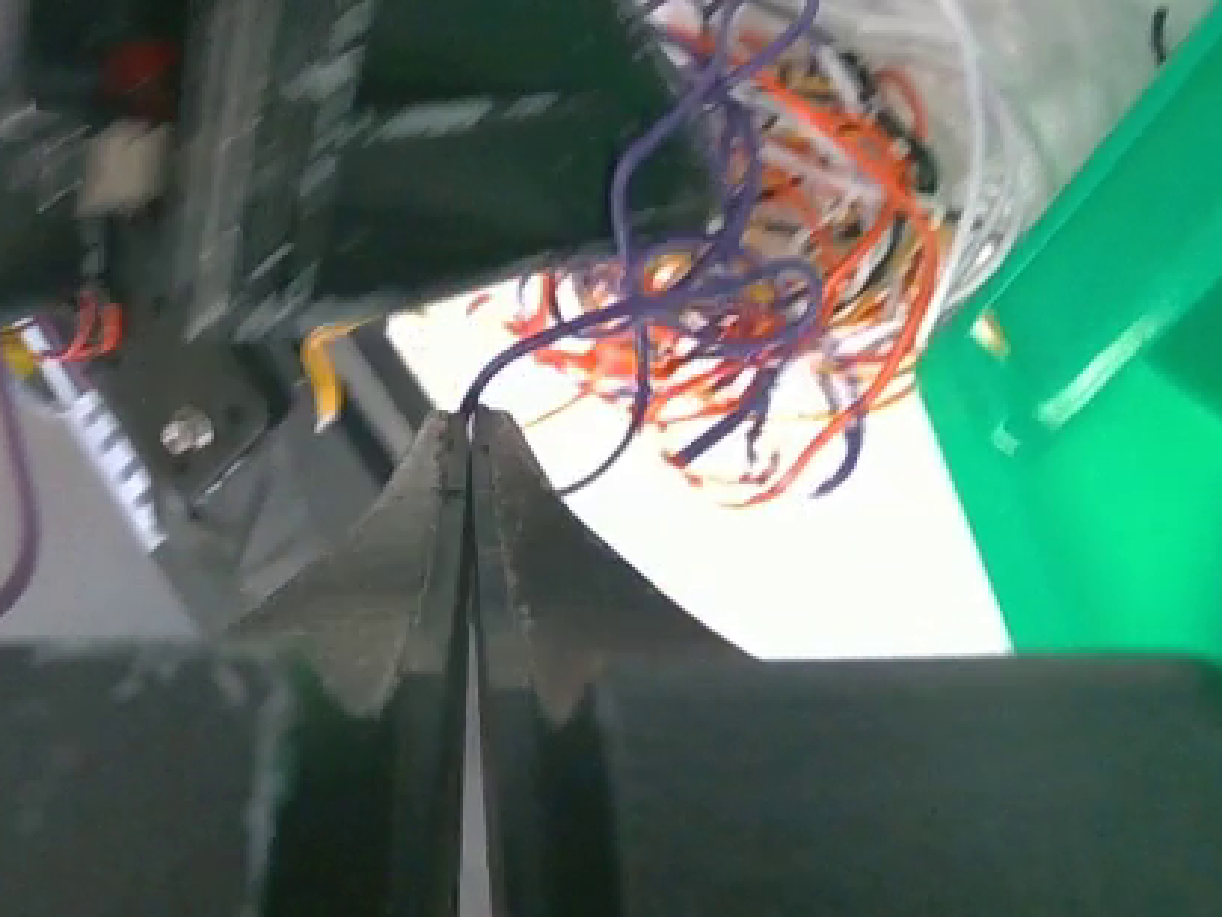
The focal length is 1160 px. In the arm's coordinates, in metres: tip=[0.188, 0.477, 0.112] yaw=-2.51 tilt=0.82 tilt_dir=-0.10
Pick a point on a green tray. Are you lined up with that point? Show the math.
Green tray: pixel (1178, 396)
Spot straight below the gripper: (722, 280)
Error right in the picture ≈ 0.071 m
Error up in the picture ≈ -0.010 m
Picture right, in the arm's axes = (cos(yaw), sin(yaw)) = (cos(-2.51), sin(-2.51)) = (-0.807, -0.590)
Picture up, in the arm's axes = (-sin(yaw), cos(yaw)) = (0.590, -0.807)
Move = error right × picture right + error up × picture up = 0.071 × (-0.807, -0.590) + (-0.010) × (0.590, -0.807) = (-0.063, -0.034) m
New position = tip + move = (0.188, 0.477) + (-0.063, -0.034) = (0.125, 0.443) m
Distance to move = √((-0.063)² + (-0.034)²) = 0.072 m
Lined up (within 0.02 m)? 0.072 ≥ 0.02, so no
